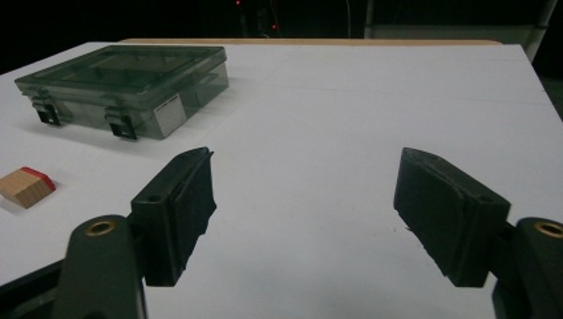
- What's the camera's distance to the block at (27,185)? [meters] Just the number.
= 0.216
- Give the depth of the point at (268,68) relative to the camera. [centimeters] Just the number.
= 39.3
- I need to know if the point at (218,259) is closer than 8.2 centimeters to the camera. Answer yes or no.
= no
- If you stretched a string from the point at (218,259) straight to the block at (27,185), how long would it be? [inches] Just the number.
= 6.6
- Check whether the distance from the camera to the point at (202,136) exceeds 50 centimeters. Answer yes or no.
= no
